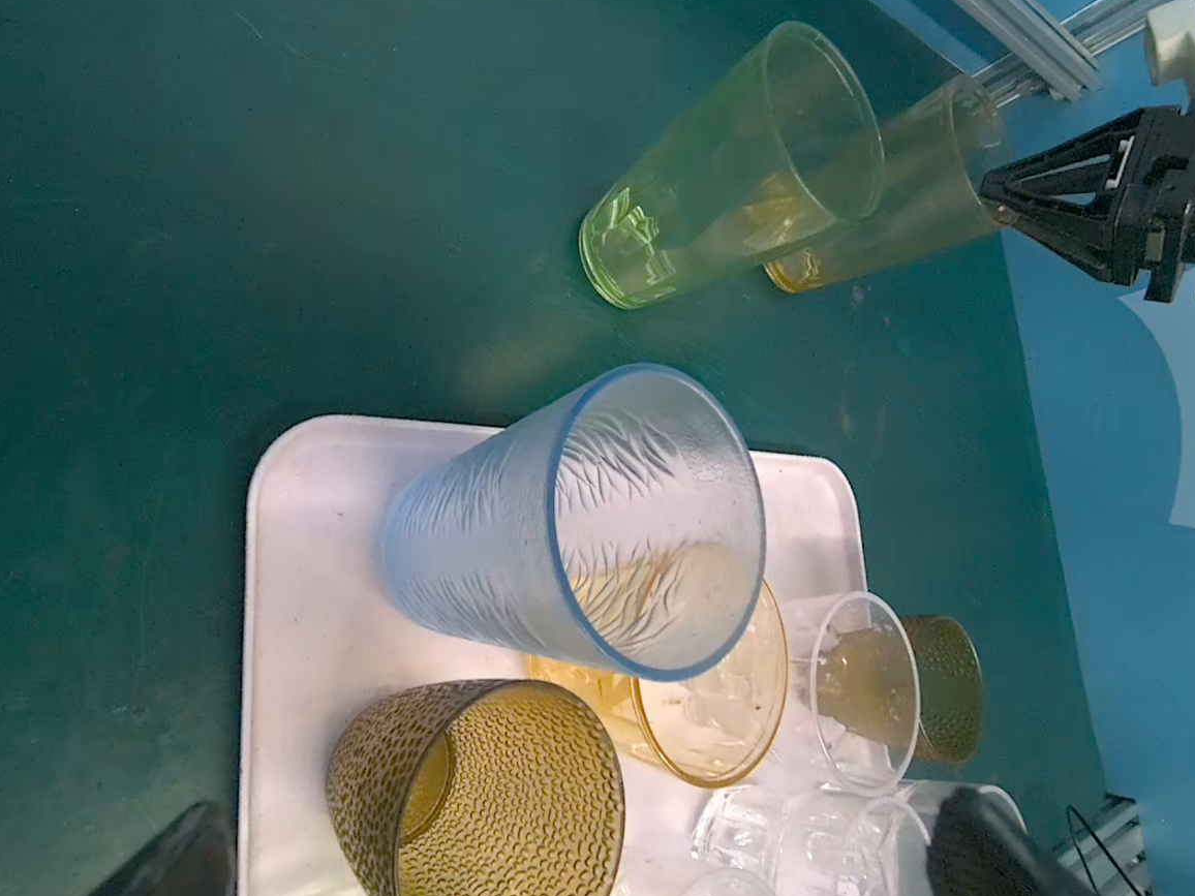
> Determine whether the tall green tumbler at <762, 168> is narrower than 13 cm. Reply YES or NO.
YES
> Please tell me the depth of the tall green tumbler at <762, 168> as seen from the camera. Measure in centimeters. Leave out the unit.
27.8
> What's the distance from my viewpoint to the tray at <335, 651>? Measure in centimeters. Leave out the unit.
26.8
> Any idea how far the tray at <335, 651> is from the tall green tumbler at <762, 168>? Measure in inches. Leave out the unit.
9.6
